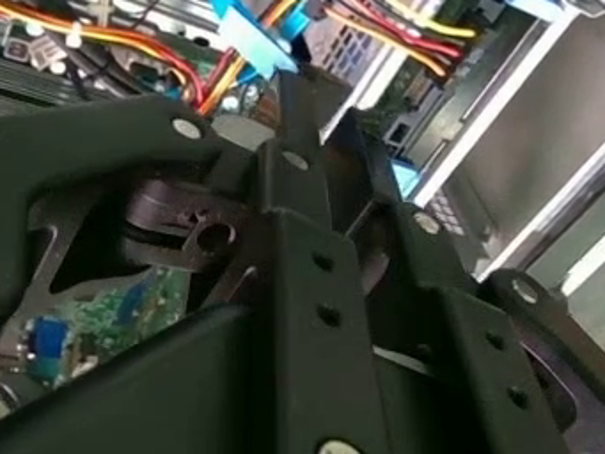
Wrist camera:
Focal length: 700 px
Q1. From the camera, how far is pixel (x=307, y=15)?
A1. 0.20 m

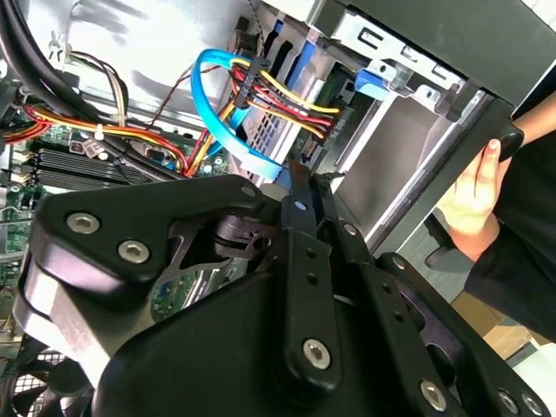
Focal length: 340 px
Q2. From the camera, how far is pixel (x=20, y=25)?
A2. 0.14 m

